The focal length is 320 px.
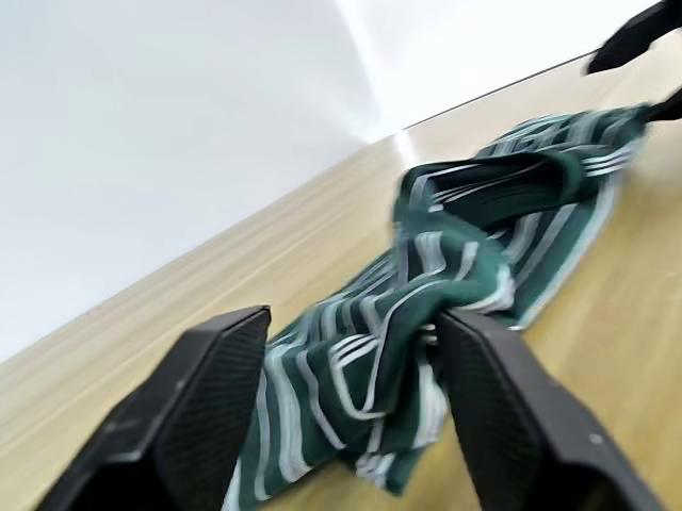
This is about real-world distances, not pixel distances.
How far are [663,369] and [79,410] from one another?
37.4 cm

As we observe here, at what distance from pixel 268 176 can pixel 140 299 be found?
1.145 ft

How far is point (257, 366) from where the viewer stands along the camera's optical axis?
91 mm

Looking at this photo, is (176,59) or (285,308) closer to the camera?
(285,308)

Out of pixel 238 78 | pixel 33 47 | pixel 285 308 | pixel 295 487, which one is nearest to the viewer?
pixel 295 487

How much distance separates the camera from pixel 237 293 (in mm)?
351

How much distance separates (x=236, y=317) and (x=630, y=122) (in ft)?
0.915

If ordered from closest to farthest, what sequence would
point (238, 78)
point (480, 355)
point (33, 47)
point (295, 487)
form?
point (480, 355) < point (295, 487) < point (33, 47) < point (238, 78)

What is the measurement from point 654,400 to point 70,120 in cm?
69.2

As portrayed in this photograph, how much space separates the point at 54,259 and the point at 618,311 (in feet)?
2.154

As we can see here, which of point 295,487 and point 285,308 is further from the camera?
point 285,308

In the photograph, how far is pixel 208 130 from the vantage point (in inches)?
23.84

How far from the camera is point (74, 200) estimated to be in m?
0.492

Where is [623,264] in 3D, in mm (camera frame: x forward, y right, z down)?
(162, 140, -4)

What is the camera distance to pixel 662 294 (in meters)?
0.140

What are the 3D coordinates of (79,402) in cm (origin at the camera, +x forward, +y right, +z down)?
(27.5, -22.8, 11.2)

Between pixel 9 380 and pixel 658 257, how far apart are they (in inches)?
25.42

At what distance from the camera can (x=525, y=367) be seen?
62 mm

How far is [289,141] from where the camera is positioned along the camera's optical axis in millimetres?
710

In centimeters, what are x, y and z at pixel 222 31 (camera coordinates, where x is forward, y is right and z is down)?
(60.5, -23.2, -45.2)

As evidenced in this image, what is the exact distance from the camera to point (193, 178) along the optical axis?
59.7 centimetres

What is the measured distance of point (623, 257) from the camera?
6.54 inches
